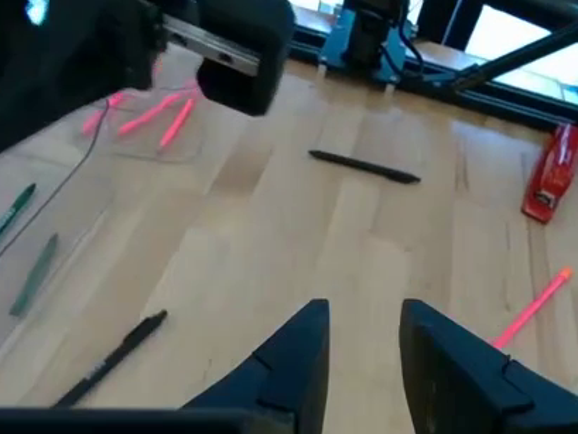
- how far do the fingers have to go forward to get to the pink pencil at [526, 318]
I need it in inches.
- Estimated 12.9 inches.
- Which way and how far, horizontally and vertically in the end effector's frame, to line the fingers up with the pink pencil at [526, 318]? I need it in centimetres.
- In the tool frame, pointing the fingers straight at the pink pencil at [526, 318] calls for a shift of 20.0 centimetres to the right and 18.1 centimetres down.
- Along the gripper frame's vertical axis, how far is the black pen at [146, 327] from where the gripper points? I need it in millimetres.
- The up/down move of the end effector in its own frame that lines it up with the black pen at [146, 327] is 149 millimetres down.
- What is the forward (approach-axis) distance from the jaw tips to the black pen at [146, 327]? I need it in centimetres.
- The black pen at [146, 327]: 25.5 centimetres.
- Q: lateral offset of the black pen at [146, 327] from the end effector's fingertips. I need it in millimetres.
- For the black pen at [146, 327]: 168 millimetres to the left.
